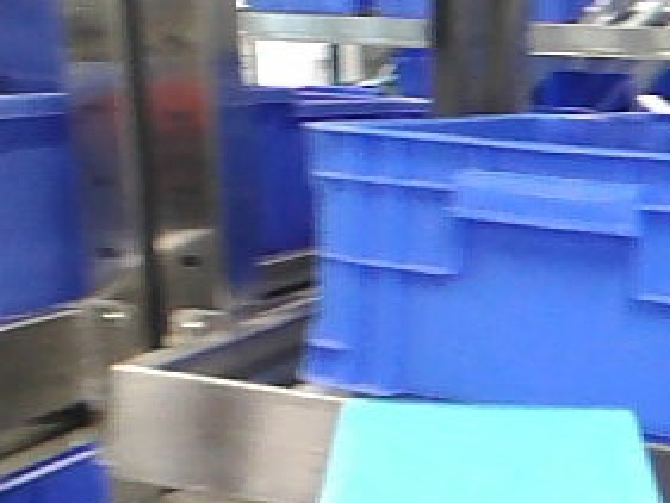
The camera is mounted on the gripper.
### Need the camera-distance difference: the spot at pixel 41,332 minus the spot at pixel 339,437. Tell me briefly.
69.9 cm, approximately.

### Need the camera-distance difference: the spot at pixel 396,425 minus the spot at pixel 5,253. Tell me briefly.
-70.5 cm, approximately.

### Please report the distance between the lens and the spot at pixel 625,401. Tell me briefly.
Estimated at 63.2 cm.

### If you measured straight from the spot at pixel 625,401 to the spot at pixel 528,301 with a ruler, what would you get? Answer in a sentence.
They're about 8.4 cm apart.

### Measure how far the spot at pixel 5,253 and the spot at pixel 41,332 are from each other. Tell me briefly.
Around 5.9 cm, point to point.

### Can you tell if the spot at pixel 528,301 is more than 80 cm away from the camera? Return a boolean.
false

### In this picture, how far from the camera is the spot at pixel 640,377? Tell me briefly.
Somewhere near 64.2 cm.

